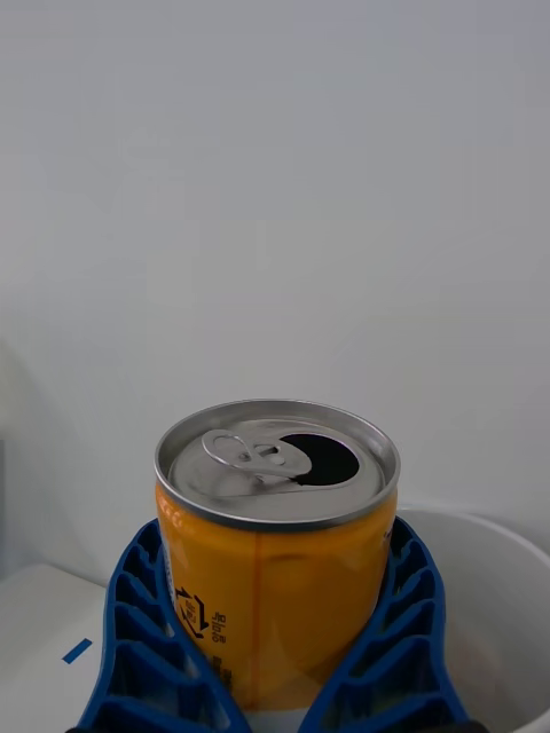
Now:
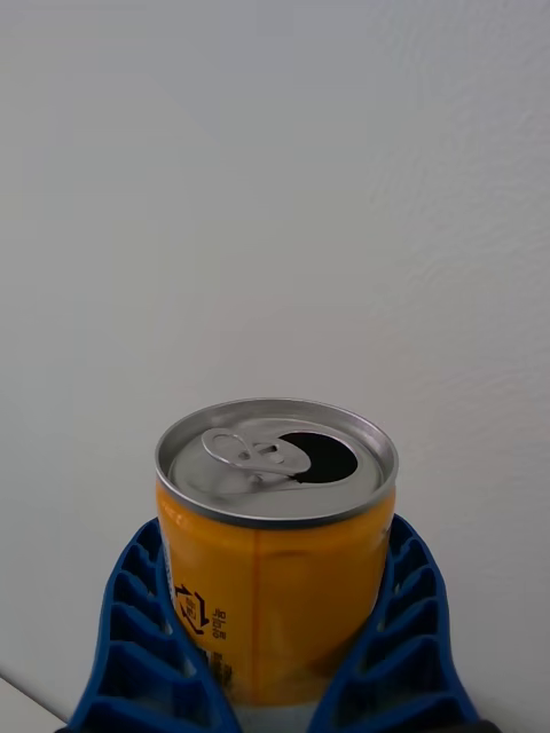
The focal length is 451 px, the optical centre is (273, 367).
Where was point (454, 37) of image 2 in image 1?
[440, 164]
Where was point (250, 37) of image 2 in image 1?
[340, 167]
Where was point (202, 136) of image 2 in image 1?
[316, 215]
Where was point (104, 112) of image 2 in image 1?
[257, 206]
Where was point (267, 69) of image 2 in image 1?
[350, 181]
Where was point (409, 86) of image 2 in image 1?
[422, 185]
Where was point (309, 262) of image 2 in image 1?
[380, 272]
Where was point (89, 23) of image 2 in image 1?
[248, 163]
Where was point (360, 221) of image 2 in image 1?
[405, 249]
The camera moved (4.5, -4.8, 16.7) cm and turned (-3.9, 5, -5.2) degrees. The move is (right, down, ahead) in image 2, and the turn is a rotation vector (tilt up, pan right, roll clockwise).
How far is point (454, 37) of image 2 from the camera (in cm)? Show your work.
Same point in image 1: (440, 164)
Lens distortion: small
Without the rotation = (440, 164) rotated by (3.9, -5, 5.2) degrees = (420, 147)
Parallax in y = 147 - 37 = 110 px
Pixels from centre = 147 - 367 = -220 px
Depth = (focal length * move down - pixels from centre * move ahead) / parallax = (451 * (-4.8) - (-220) * 16.7) / 110 = (-2164.8 - (-3674)) / 110 = 1509.2 / 110 = 13.7 cm
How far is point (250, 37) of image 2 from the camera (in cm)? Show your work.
Same point in image 1: (340, 167)
Lens distortion: small
Without the rotation = (340, 167) rotated by (3.9, -5, 5.2) degrees = (321, 137)
Parallax in y = 137 - 37 = 100 px
Pixels from centre = 137 - 367 = -230 px
Depth = (focal length * move down - pixels from centre * move ahead) / parallax = (451 * (-4.8) - (-230) * 16.7) / 100 = (-2164.8 - (-3841)) / 100 = 1676.2 / 100 = 16.8 cm
